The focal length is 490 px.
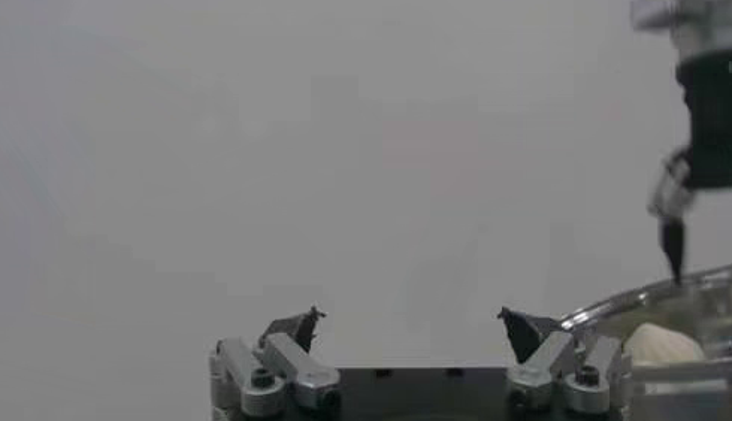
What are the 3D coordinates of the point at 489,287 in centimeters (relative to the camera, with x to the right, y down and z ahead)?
(16.3, 10.1, 64.4)

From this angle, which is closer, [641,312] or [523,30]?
[641,312]

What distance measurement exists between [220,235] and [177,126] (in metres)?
0.157

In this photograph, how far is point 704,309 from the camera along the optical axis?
0.470 metres

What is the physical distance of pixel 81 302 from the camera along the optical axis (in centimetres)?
65.8

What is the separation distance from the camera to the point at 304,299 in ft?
2.135

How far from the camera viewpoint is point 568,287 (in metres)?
0.640

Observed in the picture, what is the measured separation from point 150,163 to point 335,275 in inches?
11.35

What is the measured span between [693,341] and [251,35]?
0.632 m

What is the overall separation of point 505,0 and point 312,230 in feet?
1.341

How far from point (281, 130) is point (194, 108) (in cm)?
12.0

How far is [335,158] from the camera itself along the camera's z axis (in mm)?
658

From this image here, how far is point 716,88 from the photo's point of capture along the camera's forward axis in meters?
0.377

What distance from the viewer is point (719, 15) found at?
36.4 centimetres

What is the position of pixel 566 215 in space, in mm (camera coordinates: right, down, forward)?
(268, 7, 645)

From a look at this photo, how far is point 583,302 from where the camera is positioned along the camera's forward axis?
0.638 metres

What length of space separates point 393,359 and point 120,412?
1.194 feet

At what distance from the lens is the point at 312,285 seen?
0.651m

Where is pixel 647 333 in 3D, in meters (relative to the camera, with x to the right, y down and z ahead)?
(0.259, 0.113, 0.439)

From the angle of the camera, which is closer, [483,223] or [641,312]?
[641,312]
